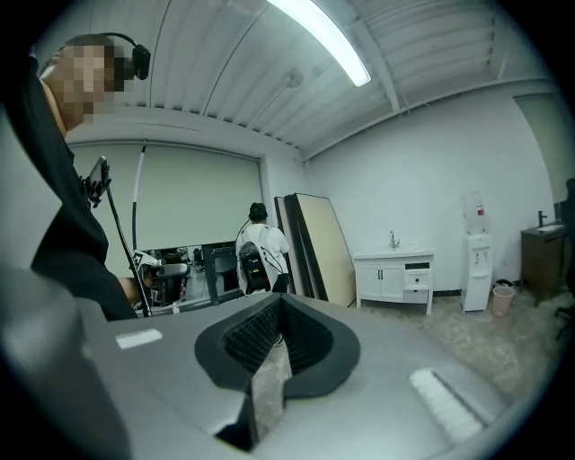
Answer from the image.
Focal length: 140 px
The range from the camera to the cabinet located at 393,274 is 137.5 cm.
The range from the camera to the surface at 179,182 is 146.0 cm.
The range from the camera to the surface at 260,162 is 228.1 cm.
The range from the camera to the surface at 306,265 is 186.6 cm.
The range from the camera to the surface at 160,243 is 127.2 cm.
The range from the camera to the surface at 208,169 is 173.7 cm.
